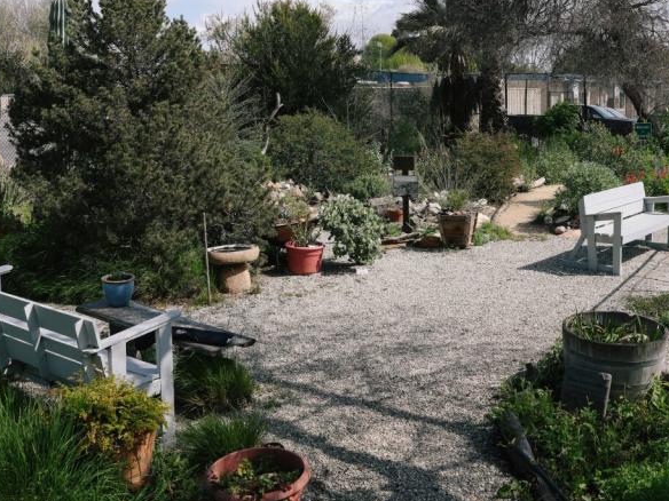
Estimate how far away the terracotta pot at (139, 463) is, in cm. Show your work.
Edges: (142, 434), (133, 488)
Actual size ≈ 26.0 cm
Apparent size = √((142 − 133)² + (488 − 434)²) = 55 px
Focal length ≈ 730 px
Depth = focal length × actual size ÷ apparent size = 730 × 26.0 ÷ 55 = 345.1 cm
